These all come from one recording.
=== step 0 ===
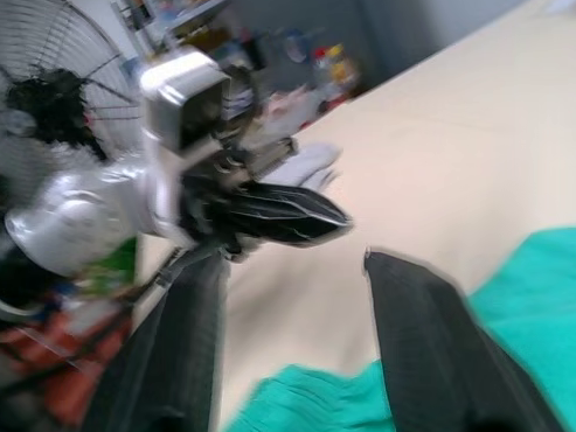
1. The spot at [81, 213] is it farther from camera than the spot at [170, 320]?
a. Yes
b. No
a.
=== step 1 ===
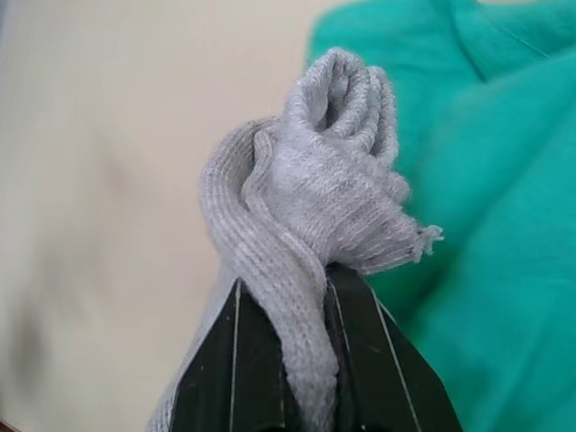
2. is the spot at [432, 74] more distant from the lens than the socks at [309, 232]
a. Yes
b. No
a.
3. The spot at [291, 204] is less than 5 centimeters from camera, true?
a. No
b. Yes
a.
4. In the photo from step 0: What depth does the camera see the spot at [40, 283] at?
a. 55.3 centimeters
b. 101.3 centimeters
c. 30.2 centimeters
c.
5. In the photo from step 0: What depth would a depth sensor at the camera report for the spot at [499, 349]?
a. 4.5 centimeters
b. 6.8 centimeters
b.
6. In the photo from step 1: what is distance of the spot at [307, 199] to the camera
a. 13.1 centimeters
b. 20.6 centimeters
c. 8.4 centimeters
c.
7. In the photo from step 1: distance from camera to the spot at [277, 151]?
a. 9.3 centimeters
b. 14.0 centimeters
a.
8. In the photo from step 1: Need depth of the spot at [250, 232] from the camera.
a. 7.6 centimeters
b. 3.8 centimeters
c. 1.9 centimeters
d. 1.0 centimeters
a.
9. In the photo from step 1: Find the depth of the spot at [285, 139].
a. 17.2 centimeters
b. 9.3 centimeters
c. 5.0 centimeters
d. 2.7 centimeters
b.
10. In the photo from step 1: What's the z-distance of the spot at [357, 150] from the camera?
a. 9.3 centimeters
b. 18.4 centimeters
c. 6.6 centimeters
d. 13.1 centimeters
a.
